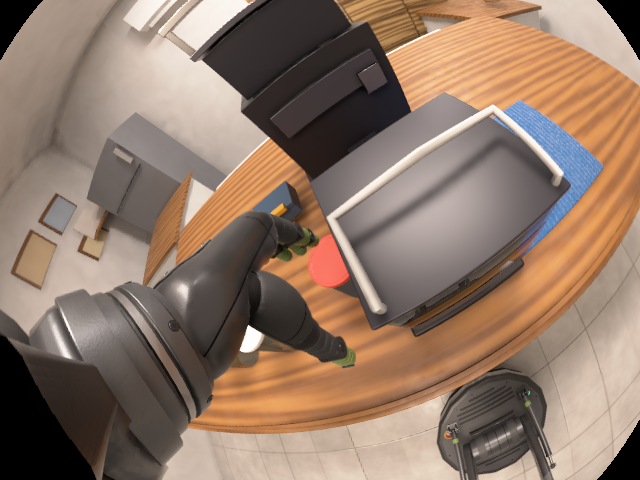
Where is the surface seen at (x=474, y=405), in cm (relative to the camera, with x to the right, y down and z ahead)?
(63.9, 68.4, 56.9)

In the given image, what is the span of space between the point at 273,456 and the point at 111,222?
309.2 cm

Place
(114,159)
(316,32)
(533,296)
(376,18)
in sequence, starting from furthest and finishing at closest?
1. (114,159)
2. (376,18)
3. (316,32)
4. (533,296)

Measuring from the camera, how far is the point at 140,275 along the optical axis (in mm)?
2024

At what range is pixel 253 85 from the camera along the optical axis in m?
0.34

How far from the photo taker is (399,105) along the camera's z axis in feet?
1.37

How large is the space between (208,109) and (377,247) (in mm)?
2754

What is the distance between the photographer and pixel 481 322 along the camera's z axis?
0.28 m

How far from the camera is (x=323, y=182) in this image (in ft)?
0.87

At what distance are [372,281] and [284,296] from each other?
102 millimetres

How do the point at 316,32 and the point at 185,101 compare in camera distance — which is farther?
the point at 185,101

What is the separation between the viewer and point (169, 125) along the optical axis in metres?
1.98

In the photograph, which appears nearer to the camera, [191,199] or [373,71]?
[373,71]

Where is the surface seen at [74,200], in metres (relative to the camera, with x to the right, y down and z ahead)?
(-3.003, -0.483, 1.454)

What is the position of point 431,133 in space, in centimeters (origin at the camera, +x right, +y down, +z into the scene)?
(12.2, -11.7, 20.2)

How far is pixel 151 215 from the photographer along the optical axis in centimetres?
193.0

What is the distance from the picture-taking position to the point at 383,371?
1.136 ft

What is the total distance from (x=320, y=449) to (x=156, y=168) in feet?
8.63

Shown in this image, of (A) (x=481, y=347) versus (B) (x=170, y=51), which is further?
(B) (x=170, y=51)

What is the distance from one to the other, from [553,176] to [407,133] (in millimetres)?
165

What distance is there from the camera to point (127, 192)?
1611mm

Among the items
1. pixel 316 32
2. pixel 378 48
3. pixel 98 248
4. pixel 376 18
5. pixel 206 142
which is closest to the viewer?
pixel 316 32

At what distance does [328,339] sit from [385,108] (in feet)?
1.58
